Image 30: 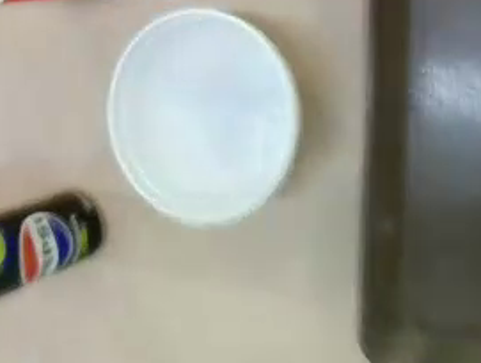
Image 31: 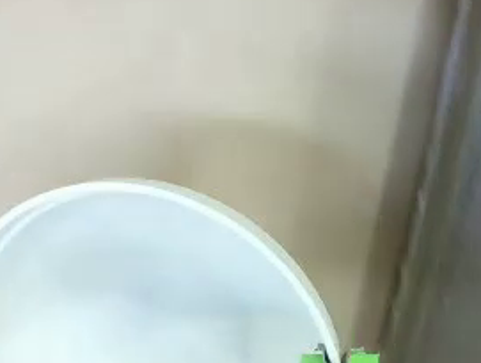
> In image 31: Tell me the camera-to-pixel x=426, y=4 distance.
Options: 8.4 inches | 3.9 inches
8.4 inches
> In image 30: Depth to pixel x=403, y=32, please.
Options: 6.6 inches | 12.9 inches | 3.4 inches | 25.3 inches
12.9 inches
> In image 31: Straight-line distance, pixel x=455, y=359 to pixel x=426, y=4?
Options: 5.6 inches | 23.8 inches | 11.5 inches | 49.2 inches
5.6 inches
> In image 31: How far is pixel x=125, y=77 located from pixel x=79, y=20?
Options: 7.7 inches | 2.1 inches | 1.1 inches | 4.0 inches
1.1 inches
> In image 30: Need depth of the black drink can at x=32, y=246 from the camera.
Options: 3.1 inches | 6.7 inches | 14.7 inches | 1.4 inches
14.7 inches
